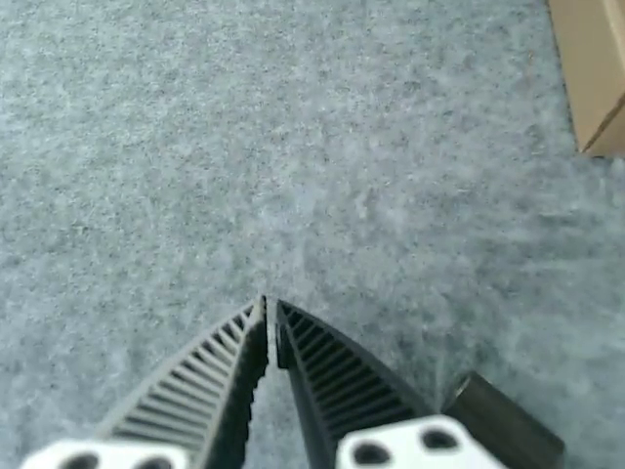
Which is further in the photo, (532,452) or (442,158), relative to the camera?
(442,158)

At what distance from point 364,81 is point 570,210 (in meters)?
0.11

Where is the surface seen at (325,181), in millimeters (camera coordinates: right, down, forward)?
(6, -25, 192)

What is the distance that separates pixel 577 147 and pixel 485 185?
0.141 feet

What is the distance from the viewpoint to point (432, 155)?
0.628ft

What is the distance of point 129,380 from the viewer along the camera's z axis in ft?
0.55

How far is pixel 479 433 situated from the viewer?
13.9 centimetres

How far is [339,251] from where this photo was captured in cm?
18.1

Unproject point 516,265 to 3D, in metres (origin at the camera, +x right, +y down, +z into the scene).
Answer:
(0.080, 0.010, 0.172)

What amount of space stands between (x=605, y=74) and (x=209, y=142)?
0.17 metres

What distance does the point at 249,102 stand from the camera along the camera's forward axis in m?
0.21

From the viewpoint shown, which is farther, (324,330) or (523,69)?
(523,69)

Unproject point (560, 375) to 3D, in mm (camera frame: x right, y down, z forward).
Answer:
(88, 49, 156)

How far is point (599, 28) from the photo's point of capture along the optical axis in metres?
0.17

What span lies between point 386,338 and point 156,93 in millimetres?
160

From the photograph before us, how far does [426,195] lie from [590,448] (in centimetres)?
10.6

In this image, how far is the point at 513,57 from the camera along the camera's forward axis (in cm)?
20.6

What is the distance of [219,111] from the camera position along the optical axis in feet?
0.69

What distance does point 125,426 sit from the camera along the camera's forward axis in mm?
86

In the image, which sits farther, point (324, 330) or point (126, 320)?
point (126, 320)

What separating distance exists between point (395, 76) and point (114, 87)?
5.48 inches
